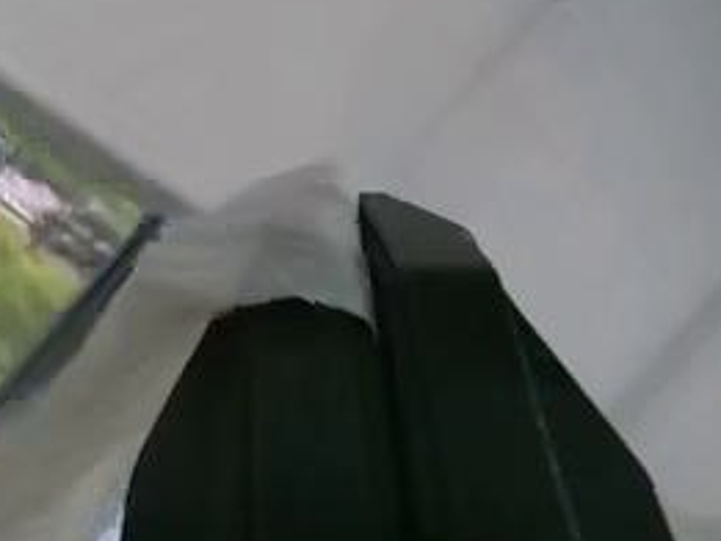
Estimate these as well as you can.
Let me check the distance from pixel [178, 429] to pixel [332, 390]. Give it in cm. Roughly is fine. Reply in plain English.
Answer: About 1 cm, straight-line.
Let me check the distance from pixel [164, 423] to pixel [302, 401]. Give it in cm. Roughly is fine. Reply in plain English.
Answer: About 1 cm, straight-line.
What's the camera depth reading for pixel [178, 429], in cm? Roughly is fine. Reply in plain English.
Answer: I'd say 7 cm.
depth from camera for pixel [332, 390]
Give it in cm. Roughly is fine. Reply in plain English.
Answer: Maybe 7 cm.
